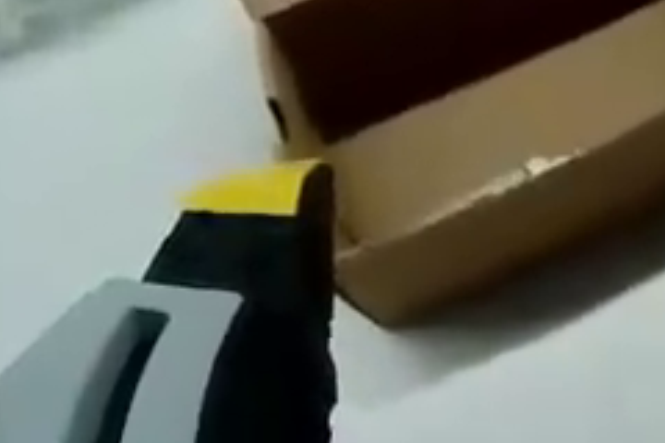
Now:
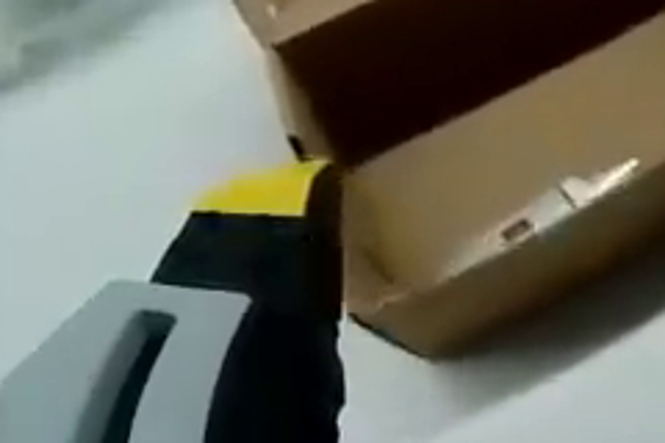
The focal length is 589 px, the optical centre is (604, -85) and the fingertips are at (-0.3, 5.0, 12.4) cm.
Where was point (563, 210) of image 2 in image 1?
[517, 183]
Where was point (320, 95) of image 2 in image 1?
[305, 68]
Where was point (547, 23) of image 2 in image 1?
[528, 12]
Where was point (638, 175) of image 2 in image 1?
[589, 154]
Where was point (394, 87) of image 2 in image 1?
[378, 64]
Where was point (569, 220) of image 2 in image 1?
[523, 193]
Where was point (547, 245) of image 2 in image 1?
[504, 218]
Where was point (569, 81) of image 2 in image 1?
[549, 67]
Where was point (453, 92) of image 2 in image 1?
[437, 73]
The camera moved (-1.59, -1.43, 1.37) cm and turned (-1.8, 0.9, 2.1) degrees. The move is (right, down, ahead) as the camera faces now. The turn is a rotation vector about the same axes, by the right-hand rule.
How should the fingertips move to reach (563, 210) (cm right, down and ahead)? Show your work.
In image 1: (517, 183)
Lens distortion: too large to triangulate
Estimated depth ≈ 26.4 cm
Right of the camera ≈ -2.0 cm
Down from the camera ≈ 14.6 cm
Offset = (right, down, depth) - fingertips = (-2.0, 14.6, 26.4) - (-0.3, 5.0, 12.4) = (-1.7, 9.6, 14.0) cm
If I closed now, would that point be between the fingertips? no
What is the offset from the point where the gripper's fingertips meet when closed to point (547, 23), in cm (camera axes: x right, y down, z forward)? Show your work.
In image 1: (528, 12)
Lens distortion: small
Corrected for the turn = (528, 12) rotated by (1.8, -0.9, -2.1) degrees = (522, -4)
Parallax in y = -4 - 23 = -27 px
Pixels from centre = -4 - (-85) = 81 px
Depth = (focal length · move down - pixels from centre · move ahead) / parallax = (589 · (-1.43) - 81 · 1.37) / (-27) = (-842.27 - 110.97) / (-27) = -953.24 / (-27) = 35.3 cm
Right of the camera ≈ -3.5 cm
Down from the camera ≈ 6.6 cm
Offset = (right, down, depth) - fingertips = (-3.5, 6.6, 35.3) - (-0.3, 5.0, 12.4) = (-3.2, 1.6, 22.9) cm
If I closed now, would that point be between the fingertips? no
